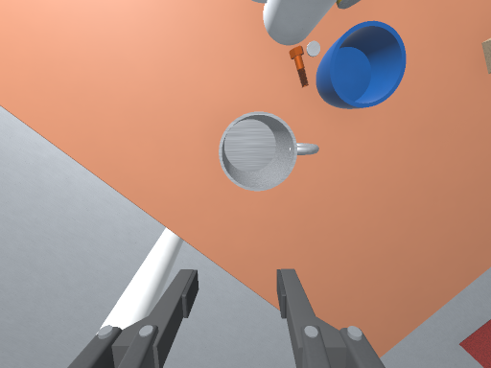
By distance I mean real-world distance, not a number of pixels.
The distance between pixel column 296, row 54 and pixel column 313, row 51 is 3.0 cm.
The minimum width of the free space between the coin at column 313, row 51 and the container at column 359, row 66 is 0.8 cm.
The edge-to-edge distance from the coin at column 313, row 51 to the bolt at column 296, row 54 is 0.9 cm.
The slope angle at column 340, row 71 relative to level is 0°.
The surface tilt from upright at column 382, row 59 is 5°.
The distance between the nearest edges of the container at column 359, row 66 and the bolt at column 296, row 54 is 1.1 cm.
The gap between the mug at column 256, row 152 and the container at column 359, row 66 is 5.7 cm.
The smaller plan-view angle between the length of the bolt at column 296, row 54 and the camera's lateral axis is 70°.
